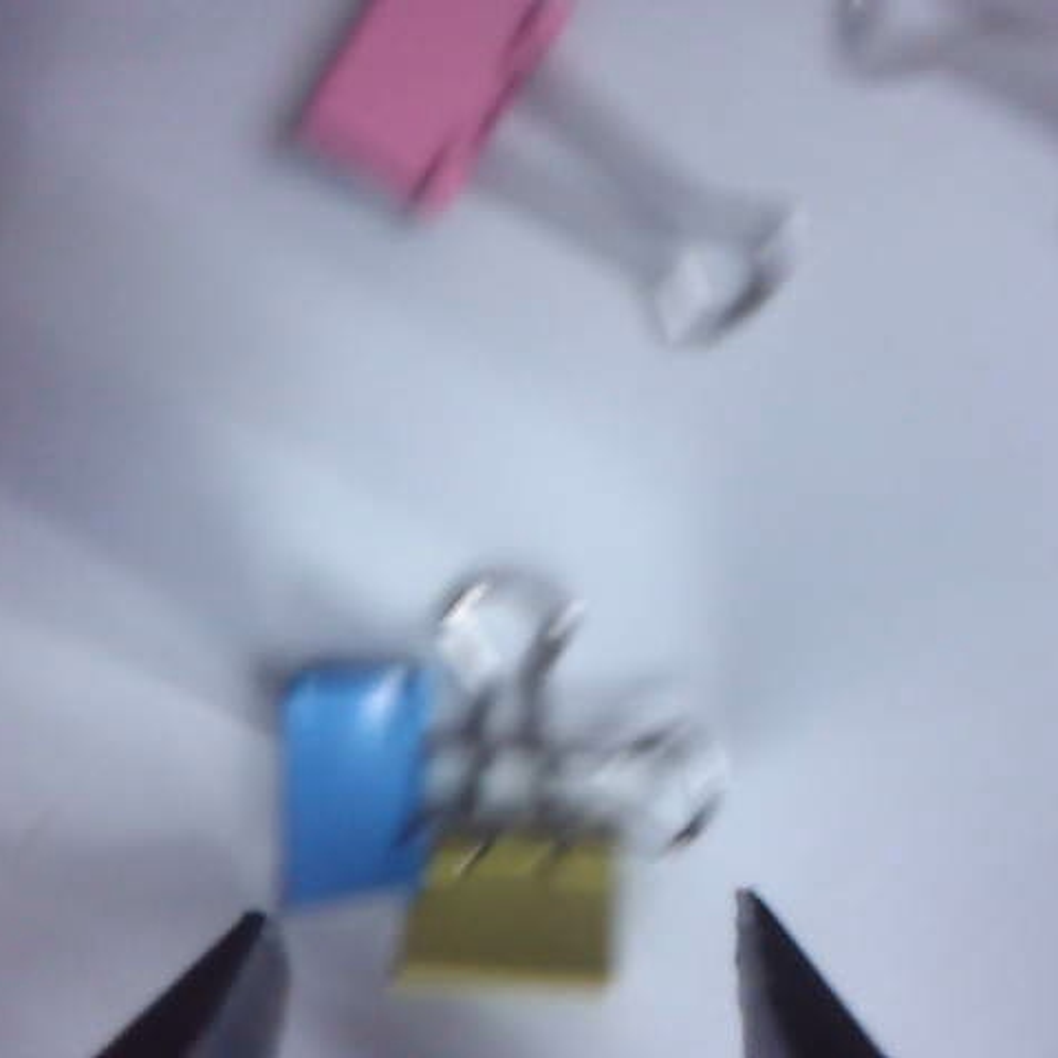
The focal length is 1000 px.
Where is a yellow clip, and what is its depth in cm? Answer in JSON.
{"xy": [512, 909], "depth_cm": 11.6}
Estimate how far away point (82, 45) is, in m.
0.10
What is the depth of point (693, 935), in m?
0.12
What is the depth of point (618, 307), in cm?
10.6
